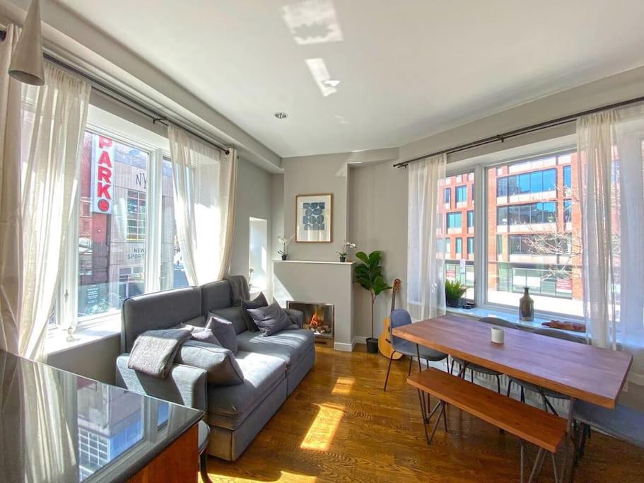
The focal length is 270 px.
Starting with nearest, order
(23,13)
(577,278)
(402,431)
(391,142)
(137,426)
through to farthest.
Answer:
1. (137,426)
2. (23,13)
3. (402,431)
4. (577,278)
5. (391,142)

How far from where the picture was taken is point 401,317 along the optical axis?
2.78 meters

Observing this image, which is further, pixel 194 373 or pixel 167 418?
pixel 194 373

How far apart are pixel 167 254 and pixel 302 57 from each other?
235 cm

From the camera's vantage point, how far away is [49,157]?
5.50ft

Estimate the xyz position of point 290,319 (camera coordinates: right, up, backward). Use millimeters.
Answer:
(-394, -972, -3350)

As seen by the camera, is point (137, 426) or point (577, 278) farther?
point (577, 278)

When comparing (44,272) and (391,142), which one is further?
(391,142)

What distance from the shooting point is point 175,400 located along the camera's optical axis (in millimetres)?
1743

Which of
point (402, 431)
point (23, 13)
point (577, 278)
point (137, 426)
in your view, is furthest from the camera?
point (577, 278)

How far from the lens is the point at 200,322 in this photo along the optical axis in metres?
2.71

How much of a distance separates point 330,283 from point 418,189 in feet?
5.77

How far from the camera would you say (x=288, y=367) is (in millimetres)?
2492

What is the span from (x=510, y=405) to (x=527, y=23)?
2.40 metres

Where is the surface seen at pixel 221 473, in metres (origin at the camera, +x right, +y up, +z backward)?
(-0.64, -1.48, -1.72)

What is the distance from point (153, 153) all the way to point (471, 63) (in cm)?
305

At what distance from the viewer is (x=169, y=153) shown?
292 centimetres

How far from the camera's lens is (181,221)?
2.81m

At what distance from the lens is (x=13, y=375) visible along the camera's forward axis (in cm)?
110

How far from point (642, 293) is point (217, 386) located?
123 inches

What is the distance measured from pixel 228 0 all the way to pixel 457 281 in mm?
3442

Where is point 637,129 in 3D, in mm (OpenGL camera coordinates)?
(2374, 839, -2031)

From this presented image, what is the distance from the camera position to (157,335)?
1.94 metres
